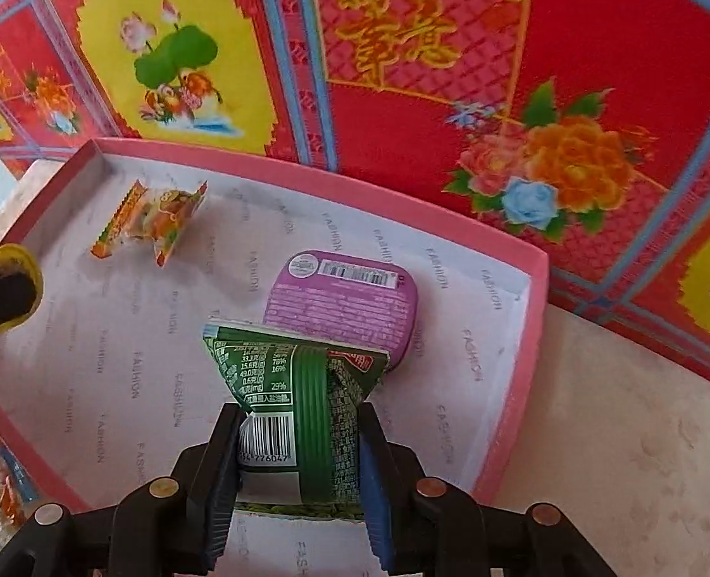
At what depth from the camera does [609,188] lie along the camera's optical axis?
4.44 inches

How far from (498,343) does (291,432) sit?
0.327 ft

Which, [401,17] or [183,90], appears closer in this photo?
[401,17]

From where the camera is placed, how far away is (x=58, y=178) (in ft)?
0.630

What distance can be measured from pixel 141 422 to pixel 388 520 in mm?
125

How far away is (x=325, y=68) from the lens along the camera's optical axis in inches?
4.84

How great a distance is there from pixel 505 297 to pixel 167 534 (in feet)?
0.509

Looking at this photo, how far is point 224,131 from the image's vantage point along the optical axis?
0.560 feet

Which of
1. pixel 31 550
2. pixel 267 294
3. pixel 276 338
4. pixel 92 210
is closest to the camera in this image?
pixel 31 550

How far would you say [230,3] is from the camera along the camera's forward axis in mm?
107

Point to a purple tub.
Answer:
[344,301]

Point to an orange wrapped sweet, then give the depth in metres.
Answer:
(151, 219), 0.172 metres

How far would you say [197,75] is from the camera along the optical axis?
143 mm

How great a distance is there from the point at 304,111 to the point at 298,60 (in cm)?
2.4

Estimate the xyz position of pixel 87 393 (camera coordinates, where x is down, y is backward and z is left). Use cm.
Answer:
(4.9, -14.8, 12.6)

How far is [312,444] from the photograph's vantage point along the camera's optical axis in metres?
0.093

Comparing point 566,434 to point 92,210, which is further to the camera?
point 92,210

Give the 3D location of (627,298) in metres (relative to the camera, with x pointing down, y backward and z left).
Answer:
(0.002, -0.147, -0.127)

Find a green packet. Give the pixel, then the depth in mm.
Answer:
[306,396], 97 mm

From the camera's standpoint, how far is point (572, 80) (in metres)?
0.090
